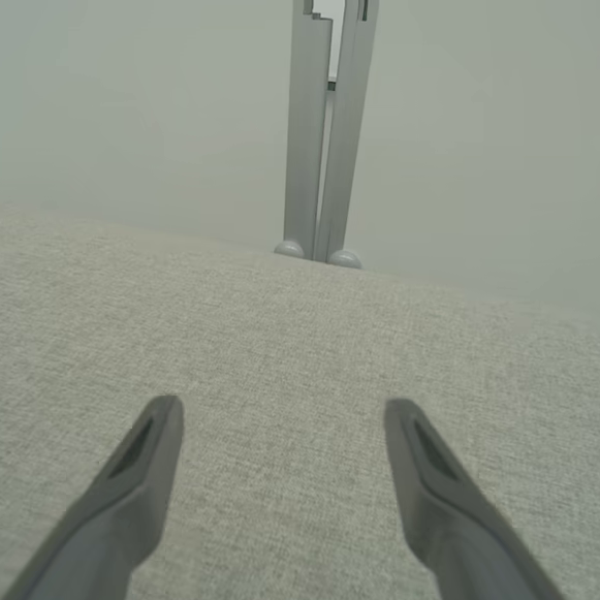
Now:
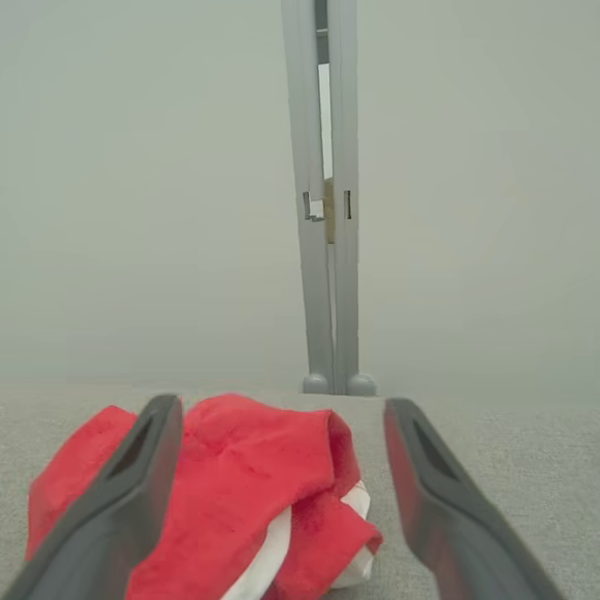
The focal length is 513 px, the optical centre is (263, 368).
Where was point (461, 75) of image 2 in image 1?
out of view
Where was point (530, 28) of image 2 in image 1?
out of view
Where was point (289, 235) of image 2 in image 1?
[280, 40]
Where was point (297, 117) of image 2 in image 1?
out of view
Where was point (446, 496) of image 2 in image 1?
on the gripper
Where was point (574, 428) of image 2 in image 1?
out of view
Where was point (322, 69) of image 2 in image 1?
out of view
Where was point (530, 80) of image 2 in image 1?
out of view
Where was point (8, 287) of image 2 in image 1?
out of view
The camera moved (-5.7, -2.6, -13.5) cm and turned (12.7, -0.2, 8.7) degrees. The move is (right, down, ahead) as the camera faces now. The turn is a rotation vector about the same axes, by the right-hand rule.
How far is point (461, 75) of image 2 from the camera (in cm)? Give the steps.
Match in image 1: out of view, so can't triangulate
Estimated depth ≈ 56.5 cm
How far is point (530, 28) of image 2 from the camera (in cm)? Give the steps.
Match in image 1: out of view, so can't triangulate
Estimated depth ≈ 53.0 cm
